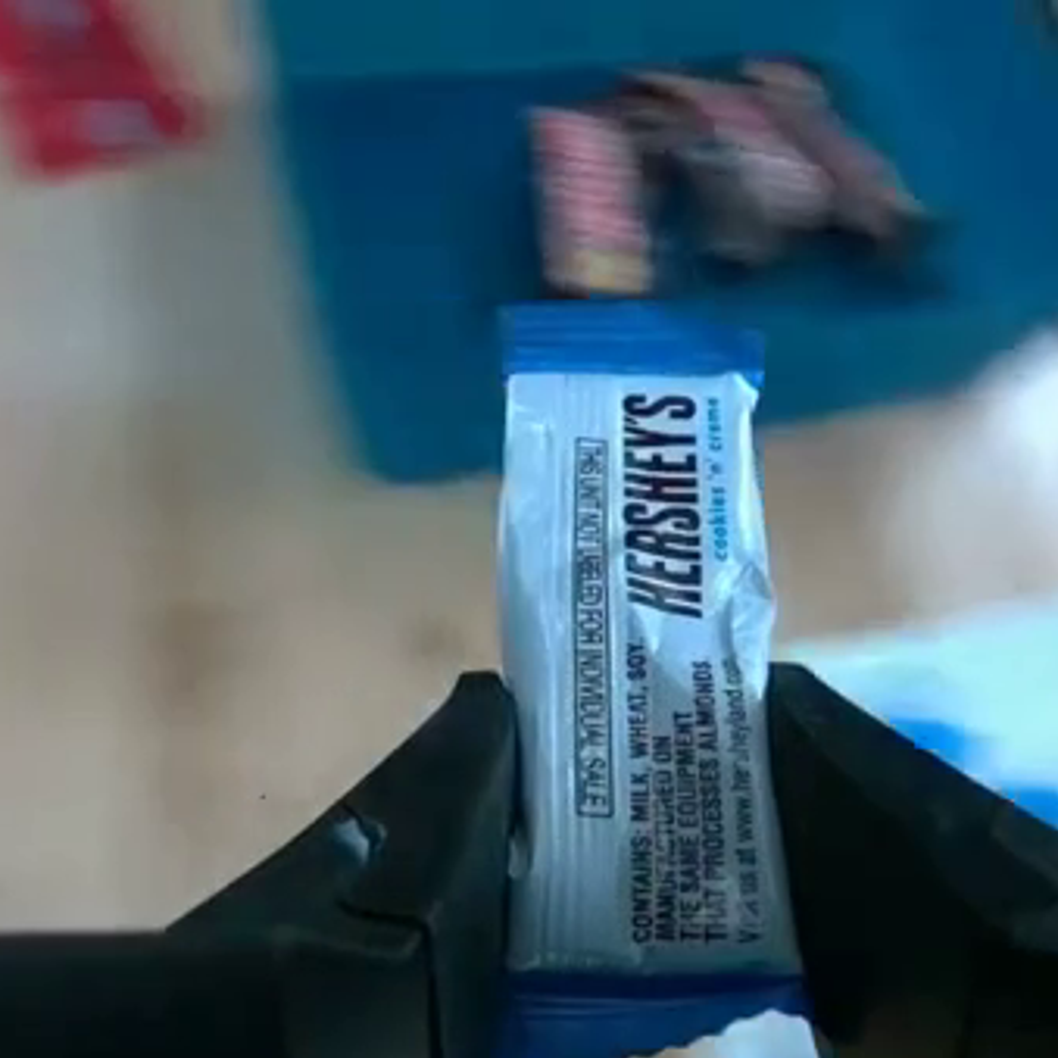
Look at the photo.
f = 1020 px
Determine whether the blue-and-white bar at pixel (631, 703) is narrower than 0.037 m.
Yes
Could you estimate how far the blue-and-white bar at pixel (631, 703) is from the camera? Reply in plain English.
The estimated depth of the blue-and-white bar at pixel (631, 703) from the camera is 9.5 cm.
